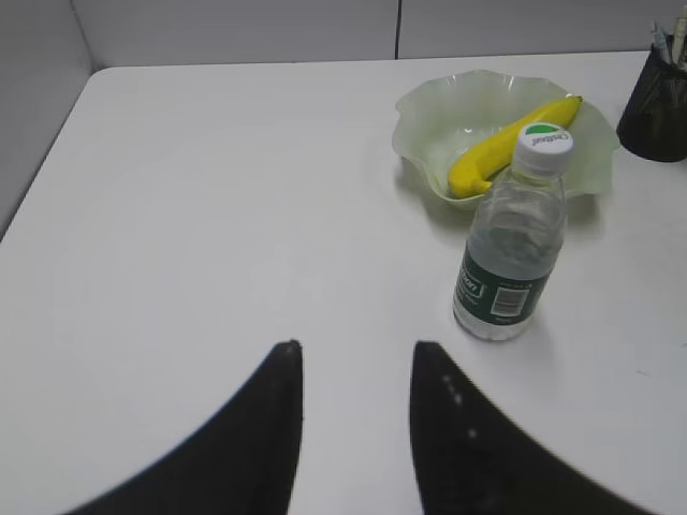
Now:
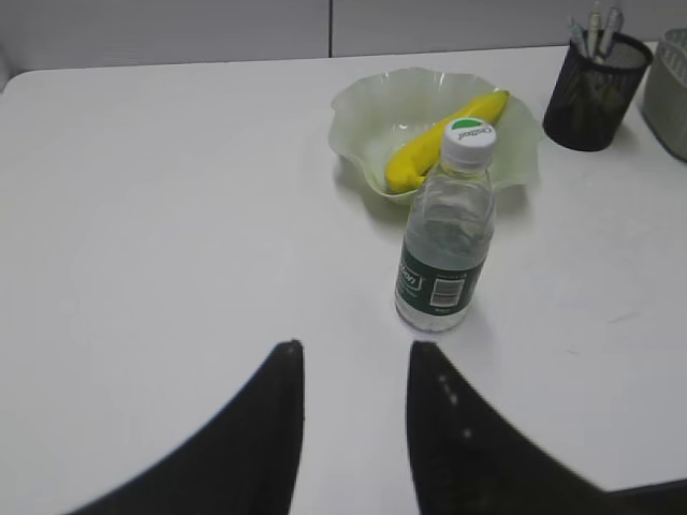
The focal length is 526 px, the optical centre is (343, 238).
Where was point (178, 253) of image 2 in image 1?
[241, 248]
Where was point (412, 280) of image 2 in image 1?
[473, 287]
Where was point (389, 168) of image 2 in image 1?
[452, 172]
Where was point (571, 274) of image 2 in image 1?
[643, 290]
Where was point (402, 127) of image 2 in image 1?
[466, 130]
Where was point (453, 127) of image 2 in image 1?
[527, 132]
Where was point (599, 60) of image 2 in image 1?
[685, 67]
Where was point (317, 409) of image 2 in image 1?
[370, 410]
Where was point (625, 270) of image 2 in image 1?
out of view
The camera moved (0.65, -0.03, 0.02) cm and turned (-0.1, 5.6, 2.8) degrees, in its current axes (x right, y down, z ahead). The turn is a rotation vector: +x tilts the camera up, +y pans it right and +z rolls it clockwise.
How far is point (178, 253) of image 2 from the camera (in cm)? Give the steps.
Same point in image 1: (241, 248)
Lens distortion: small
Without the rotation = (241, 248) rotated by (0.1, -5.6, -2.8) degrees = (187, 254)
Shift in x = 187 - 178 = 9 px, too small to triangulate
Depth ≈ 45.4 cm
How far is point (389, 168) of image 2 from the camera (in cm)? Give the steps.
Same point in image 1: (452, 172)
Lens distortion: small
Without the rotation = (452, 172) rotated by (0.1, -5.6, -2.8) degrees = (396, 168)
Shift in x = 396 - 389 = 7 px, too small to triangulate
Depth ≈ 48.6 cm
